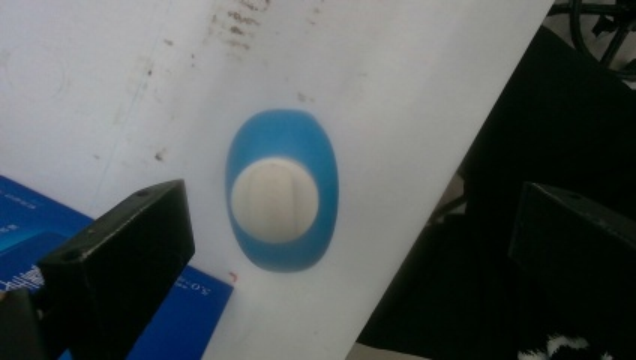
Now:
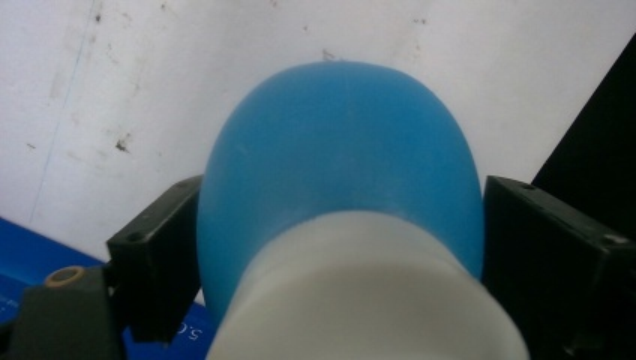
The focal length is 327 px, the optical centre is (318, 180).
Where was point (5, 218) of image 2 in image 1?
[73, 208]
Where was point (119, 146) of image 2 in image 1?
[157, 157]
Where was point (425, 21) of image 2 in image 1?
[366, 75]
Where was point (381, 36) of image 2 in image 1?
[337, 84]
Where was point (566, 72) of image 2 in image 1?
[463, 108]
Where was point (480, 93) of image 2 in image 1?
[406, 121]
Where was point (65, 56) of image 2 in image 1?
[125, 96]
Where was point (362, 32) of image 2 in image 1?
[324, 81]
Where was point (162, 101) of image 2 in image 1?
[189, 126]
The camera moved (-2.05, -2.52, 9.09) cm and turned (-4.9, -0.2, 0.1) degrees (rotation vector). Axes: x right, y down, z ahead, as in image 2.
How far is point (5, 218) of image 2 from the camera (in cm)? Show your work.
Same point in image 1: (73, 208)
Lens distortion: small
Without the rotation = (73, 208) rotated by (4.9, 0.2, -0.1) degrees = (76, 180)
Shift in x = 76 − 5 = 71 px
Pixels from centre = 76 − 318 = -242 px
Depth = (focal length × move right − pixels from centre × move ahead) / shift = (327 × (-2.05) − (-242) × 9.09) / 71 = (-670.35 − (-2199.78)) / 71 = 1529.43 / 71 = 21.5 cm
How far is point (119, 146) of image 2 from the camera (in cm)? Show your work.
Same point in image 1: (157, 157)
Lens distortion: small
Without the rotation = (157, 157) rotated by (4.9, 0.2, -0.1) degrees = (157, 129)
Shift in x = 157 − 119 = 38 px
Pixels from centre = 157 − 318 = -161 px
Depth = (focal length × move right − pixels from centre × move ahead) / shift = (327 × (-2.05) − (-161) × 9.09) / 38 = (-670.35 − (-1463.49)) / 38 = 793.14 / 38 = 20.9 cm
